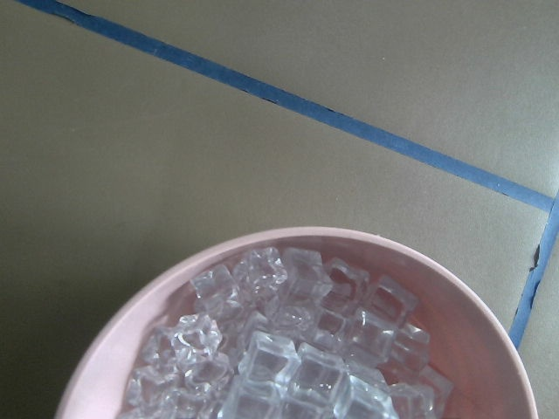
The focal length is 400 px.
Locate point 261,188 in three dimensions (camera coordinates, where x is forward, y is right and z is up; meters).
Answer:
(0.257, -0.012, 0.013)

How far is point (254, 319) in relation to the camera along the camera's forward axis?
0.675ft

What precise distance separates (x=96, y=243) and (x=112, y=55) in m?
0.116

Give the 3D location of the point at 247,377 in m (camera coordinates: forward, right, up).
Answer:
(0.202, -0.017, -0.085)

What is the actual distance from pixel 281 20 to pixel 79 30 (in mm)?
124

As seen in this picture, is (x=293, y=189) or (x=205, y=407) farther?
(x=293, y=189)

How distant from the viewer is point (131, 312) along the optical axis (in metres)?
0.155

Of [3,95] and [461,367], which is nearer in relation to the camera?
[461,367]

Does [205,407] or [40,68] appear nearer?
[205,407]

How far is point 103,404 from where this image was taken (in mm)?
187

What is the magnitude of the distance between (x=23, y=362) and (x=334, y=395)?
18.6 centimetres

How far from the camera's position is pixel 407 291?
0.213m

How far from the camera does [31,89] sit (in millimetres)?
243

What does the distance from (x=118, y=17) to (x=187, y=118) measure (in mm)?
74

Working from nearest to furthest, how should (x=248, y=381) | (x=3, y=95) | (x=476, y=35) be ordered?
(x=248, y=381) → (x=3, y=95) → (x=476, y=35)

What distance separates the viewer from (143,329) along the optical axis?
0.201 metres

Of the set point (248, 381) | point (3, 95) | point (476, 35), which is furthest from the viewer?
point (476, 35)

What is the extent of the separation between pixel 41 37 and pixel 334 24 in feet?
0.593

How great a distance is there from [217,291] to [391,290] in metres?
0.091

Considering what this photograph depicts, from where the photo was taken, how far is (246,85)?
0.837ft

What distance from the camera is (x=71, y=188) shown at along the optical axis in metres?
0.245

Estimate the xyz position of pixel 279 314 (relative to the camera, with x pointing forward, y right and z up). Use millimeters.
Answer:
(206, 0, -54)

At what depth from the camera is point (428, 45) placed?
0.267 metres
